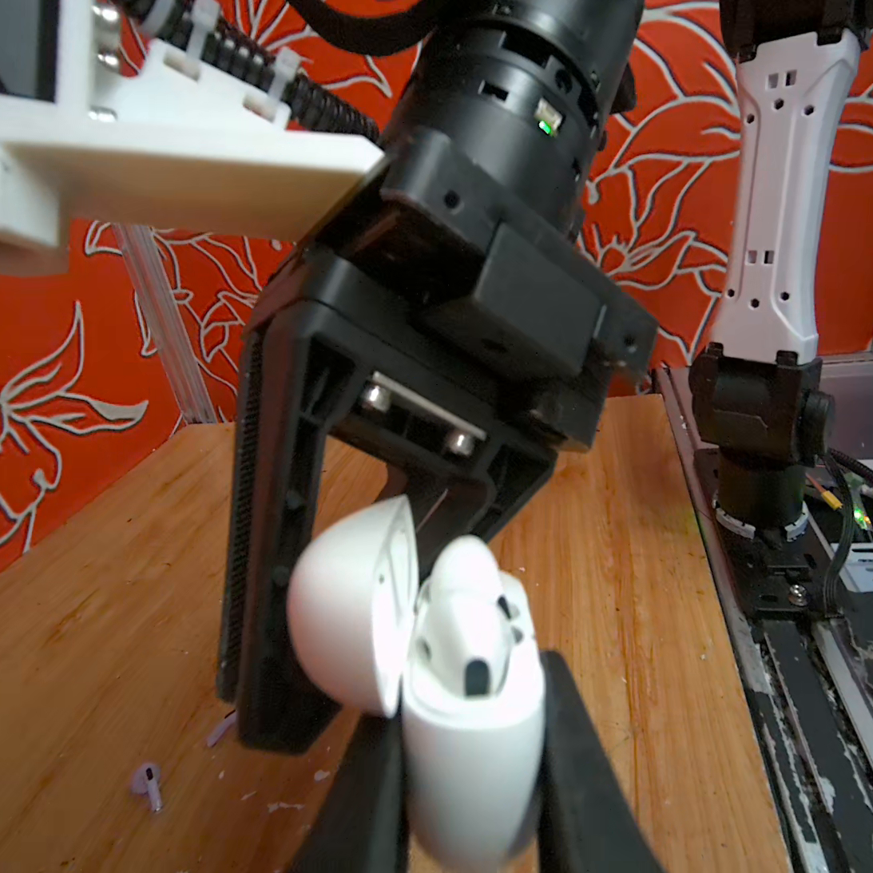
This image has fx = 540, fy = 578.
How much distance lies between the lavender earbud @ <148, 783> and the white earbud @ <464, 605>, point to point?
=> That's roughly 37.7 cm.
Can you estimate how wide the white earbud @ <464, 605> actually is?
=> Best guess: 1.3 cm.
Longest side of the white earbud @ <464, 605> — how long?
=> It's about 2.3 cm long.
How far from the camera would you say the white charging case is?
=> Maybe 6.7 cm.
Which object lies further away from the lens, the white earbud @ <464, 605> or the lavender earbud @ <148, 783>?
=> It's the lavender earbud.
